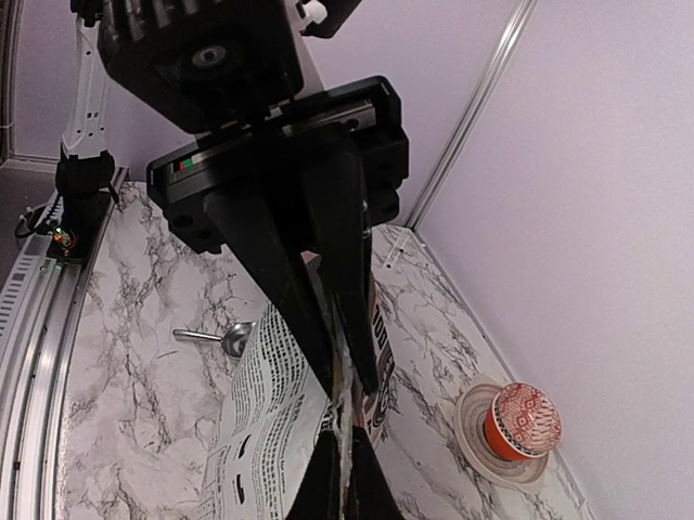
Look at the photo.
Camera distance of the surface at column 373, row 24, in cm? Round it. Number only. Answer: 67
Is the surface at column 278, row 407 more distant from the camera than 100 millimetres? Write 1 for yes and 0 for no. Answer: 1
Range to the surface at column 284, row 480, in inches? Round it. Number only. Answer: 5
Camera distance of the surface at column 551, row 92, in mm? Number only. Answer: 650
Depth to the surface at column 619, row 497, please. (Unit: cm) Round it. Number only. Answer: 40
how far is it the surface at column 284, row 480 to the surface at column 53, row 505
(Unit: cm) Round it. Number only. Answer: 29
